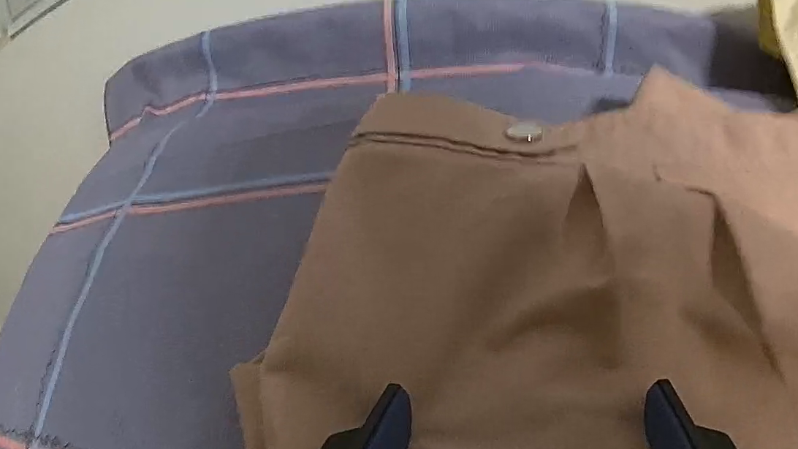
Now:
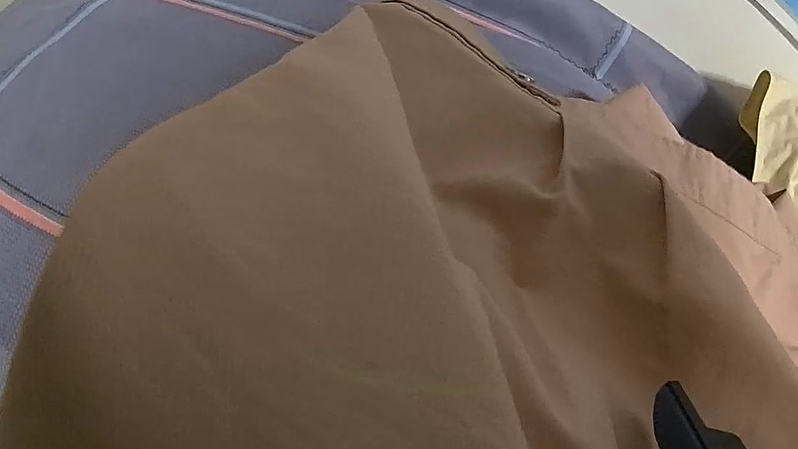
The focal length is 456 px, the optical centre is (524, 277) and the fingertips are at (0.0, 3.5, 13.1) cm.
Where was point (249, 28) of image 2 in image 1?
[260, 201]
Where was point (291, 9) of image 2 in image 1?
[290, 159]
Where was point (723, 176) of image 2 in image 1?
[772, 129]
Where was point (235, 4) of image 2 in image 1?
[233, 182]
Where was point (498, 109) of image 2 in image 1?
[520, 203]
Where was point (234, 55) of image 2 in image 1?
[264, 237]
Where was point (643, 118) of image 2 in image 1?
[671, 102]
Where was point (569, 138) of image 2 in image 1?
[602, 200]
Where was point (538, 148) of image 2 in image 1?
[577, 224]
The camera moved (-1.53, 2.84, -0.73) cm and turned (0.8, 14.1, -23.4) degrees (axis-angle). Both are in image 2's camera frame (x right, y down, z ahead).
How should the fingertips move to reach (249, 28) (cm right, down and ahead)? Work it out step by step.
In image 1: (260, 201)
Lens distortion: too large to triangulate
Estimated depth ≈ 16.5 cm
Right of the camera ≈ -13.2 cm
Down from the camera ≈ -11.9 cm
Offset = (right, down, depth) - fingertips = (-13.2, -11.9, 16.5) - (0.0, 3.5, 13.1) = (-13.2, -15.4, 3.4) cm
Would closing now pinch that exact spot? no
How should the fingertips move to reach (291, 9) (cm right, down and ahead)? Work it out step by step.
In image 1: (290, 159)
Lens distortion: too large to triangulate
Estimated depth ≈ 18.9 cm
Right of the camera ≈ -12.4 cm
Down from the camera ≈ -14.3 cm
Offset = (right, down, depth) - fingertips = (-12.4, -14.3, 18.9) - (0.0, 3.5, 13.1) = (-12.4, -17.8, 5.8) cm
Would closing now pinch that exact spot? no
